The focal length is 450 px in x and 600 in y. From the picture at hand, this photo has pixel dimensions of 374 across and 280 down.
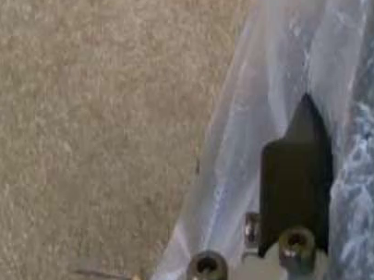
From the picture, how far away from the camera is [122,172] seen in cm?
42.4

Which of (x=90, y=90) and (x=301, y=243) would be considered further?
(x=90, y=90)

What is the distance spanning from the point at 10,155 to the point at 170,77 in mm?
149

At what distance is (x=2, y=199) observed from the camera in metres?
0.40

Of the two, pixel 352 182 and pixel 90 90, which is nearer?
pixel 352 182

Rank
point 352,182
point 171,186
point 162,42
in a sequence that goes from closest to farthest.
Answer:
point 352,182
point 171,186
point 162,42

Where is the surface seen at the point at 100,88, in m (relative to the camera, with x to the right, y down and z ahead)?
(-0.078, -0.037, 0.446)

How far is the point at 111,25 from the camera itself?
1.540 ft

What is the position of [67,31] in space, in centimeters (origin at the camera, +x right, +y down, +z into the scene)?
(-11.1, -7.8, 46.0)

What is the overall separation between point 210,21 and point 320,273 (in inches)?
16.22

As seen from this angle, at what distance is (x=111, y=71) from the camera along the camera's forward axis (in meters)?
0.45

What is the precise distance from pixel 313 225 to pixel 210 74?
369 mm

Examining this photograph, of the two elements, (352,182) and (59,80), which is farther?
(59,80)

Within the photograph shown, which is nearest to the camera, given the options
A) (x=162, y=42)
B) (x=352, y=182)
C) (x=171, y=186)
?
(x=352, y=182)

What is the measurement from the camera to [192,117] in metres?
0.45

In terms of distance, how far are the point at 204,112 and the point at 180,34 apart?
0.07 metres

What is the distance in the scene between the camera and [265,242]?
10.8 centimetres

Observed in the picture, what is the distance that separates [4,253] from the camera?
1.278 ft

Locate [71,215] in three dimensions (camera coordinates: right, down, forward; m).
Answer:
(-0.094, 0.048, 0.406)

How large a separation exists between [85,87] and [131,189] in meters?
0.09

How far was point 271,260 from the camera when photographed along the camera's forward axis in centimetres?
10.0

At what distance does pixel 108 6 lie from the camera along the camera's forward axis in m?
0.47

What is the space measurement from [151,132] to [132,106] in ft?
0.09
